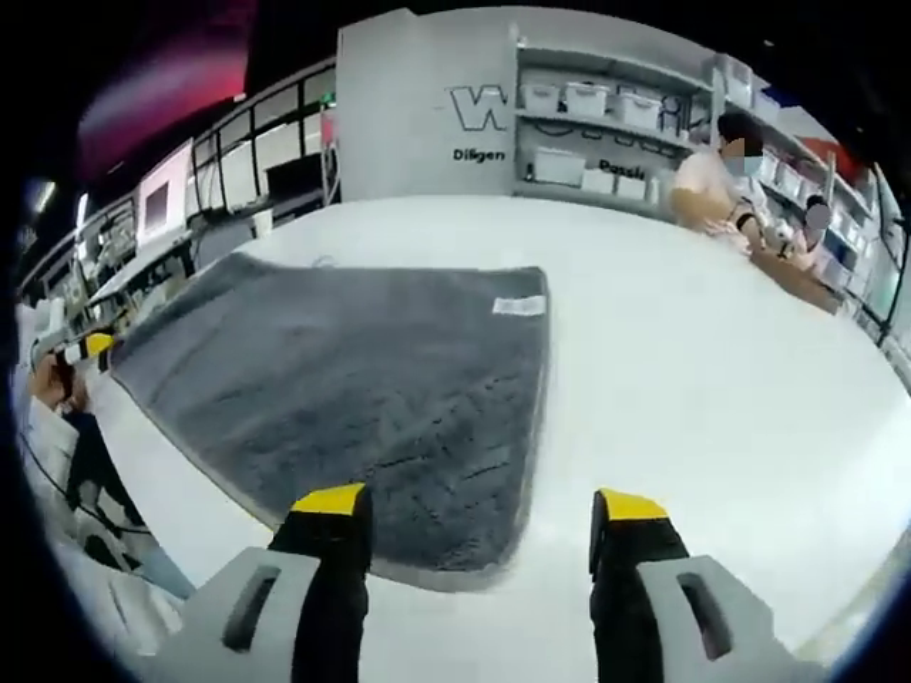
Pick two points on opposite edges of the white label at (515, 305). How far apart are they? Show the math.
Real span: about 5.5 cm
Endpoints: (493, 305), (545, 305)
Span in the image = 545 - 493 = 52 px
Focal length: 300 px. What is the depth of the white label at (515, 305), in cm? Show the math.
Depth = focal length * real span / span in the image = 300 * 5.5 / 52 = 31.7 cm
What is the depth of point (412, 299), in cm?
32.7
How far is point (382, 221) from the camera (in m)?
0.719
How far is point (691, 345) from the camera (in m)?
0.269
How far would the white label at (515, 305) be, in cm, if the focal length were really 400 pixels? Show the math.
Depth = focal length * real span / span in the image = 400 * 5.5 / 52 = 42.3 cm
